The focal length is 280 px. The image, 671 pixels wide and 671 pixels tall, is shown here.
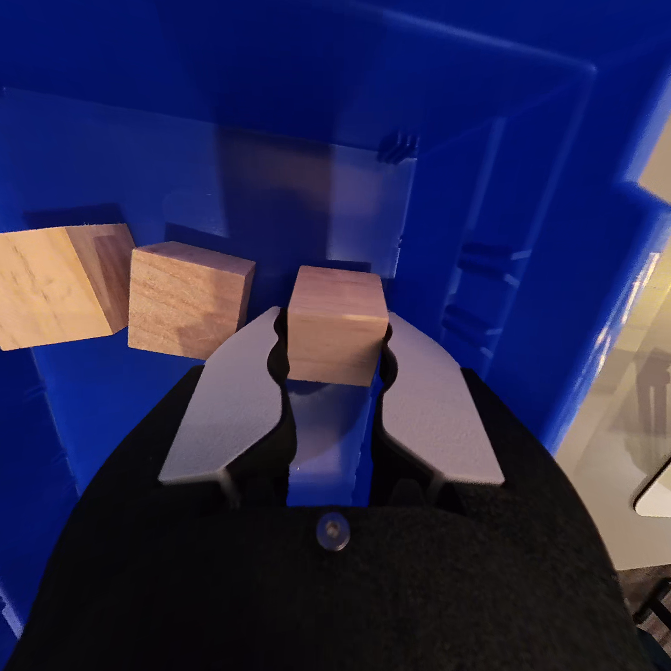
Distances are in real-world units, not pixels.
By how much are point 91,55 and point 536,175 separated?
129 millimetres

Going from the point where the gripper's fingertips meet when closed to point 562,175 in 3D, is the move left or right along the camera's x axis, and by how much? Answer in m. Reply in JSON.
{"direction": "right", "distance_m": 0.057}

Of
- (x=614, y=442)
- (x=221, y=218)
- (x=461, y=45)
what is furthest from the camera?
(x=614, y=442)

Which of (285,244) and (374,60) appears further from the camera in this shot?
(285,244)

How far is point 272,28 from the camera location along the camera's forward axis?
0.204 feet

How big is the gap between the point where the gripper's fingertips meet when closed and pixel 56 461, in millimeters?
181

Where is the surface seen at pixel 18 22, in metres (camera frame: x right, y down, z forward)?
(-0.078, -0.077, 0.069)

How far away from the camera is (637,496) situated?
340 millimetres

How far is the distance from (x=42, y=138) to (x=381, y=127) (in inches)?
5.21

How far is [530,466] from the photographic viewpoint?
64 mm

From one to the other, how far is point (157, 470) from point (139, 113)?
13.4 centimetres

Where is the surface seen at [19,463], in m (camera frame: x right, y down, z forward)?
(-0.158, 0.064, 0.141)

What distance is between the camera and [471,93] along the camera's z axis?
0.255 ft

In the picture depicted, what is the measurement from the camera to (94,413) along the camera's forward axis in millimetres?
160

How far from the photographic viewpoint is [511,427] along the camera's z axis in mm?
72

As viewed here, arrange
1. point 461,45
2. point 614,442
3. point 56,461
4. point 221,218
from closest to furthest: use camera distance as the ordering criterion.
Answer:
1. point 461,45
2. point 221,218
3. point 56,461
4. point 614,442

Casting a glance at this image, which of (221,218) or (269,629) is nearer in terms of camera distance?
(269,629)

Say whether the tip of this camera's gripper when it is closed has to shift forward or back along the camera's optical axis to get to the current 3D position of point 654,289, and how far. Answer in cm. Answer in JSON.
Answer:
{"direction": "forward", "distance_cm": 4.2}

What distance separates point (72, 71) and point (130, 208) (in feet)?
0.15

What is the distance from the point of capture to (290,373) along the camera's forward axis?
0.12 metres

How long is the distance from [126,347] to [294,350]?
0.10 m

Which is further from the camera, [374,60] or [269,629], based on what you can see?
[374,60]

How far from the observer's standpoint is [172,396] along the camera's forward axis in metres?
0.08

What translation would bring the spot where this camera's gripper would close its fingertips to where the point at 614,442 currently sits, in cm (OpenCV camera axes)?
(29.2, 12.2, 15.2)

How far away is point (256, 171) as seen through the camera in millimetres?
125

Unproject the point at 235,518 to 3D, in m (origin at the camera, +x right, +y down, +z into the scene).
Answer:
(-0.018, 0.033, 0.050)

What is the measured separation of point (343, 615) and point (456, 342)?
8.8 centimetres
